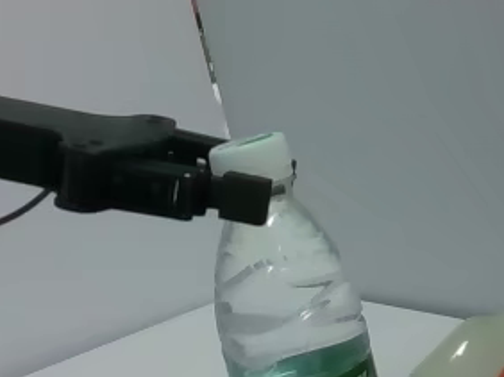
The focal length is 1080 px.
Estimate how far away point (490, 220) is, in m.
0.698
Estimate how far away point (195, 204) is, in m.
0.426
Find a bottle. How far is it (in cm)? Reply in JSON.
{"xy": [288, 309], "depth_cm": 42.3}
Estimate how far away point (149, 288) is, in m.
0.924
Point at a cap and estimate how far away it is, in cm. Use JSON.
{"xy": [261, 156], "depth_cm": 43.1}
